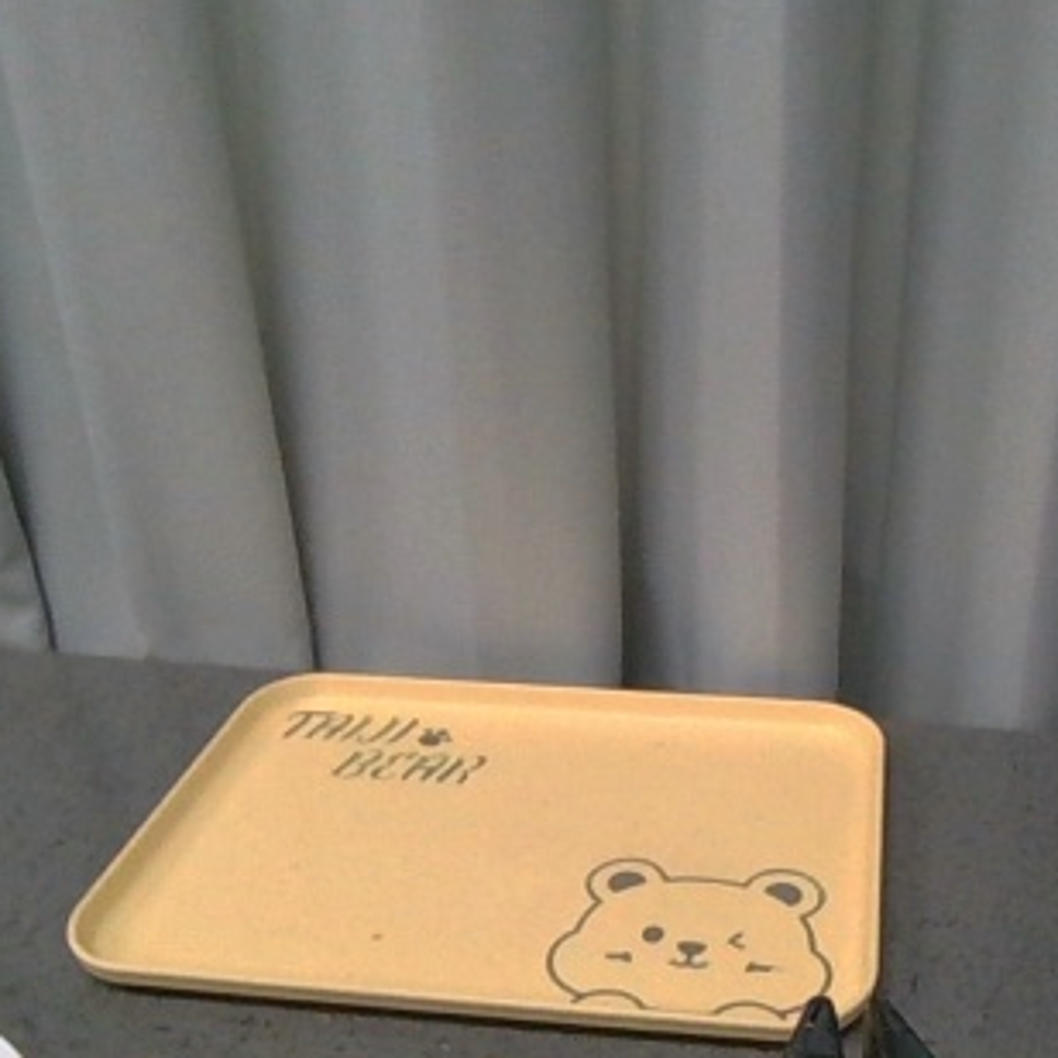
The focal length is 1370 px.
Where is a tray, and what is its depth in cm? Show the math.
Pixel: (595, 857)
Edges: (141, 828), (878, 876)
Size in the image = sqrt((878 - 141)^2 + (876 - 828)^2) = 739 px
Physical size: about 31.0 cm
Depth = focal length * physical size / size in the image = 1370 * 31.0 / 739 = 57.5 cm
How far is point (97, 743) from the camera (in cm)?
65.7
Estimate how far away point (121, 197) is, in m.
0.58
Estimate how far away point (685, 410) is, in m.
0.63
